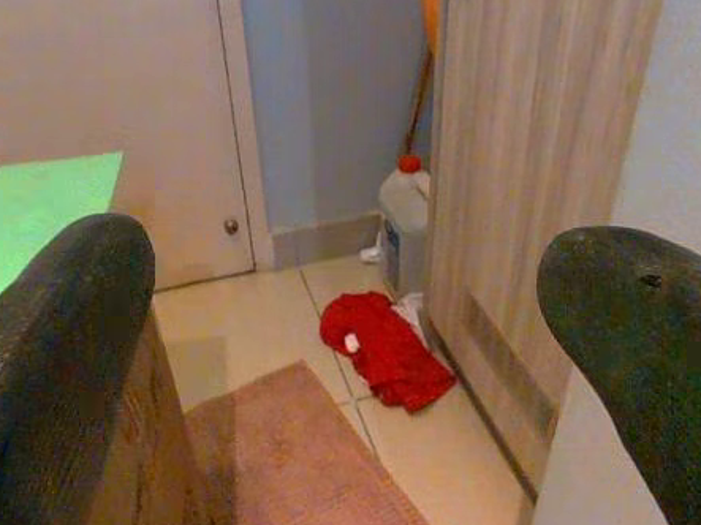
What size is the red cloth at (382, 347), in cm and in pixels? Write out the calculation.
Physical size ≈ 24.8 cm
Edge pixels: (335, 298), (434, 401)
Size in pixels = √((434 - 335)² + (401 - 298)²) = 143 px
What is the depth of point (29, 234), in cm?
51.6
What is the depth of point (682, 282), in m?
0.07
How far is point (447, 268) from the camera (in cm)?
92.0
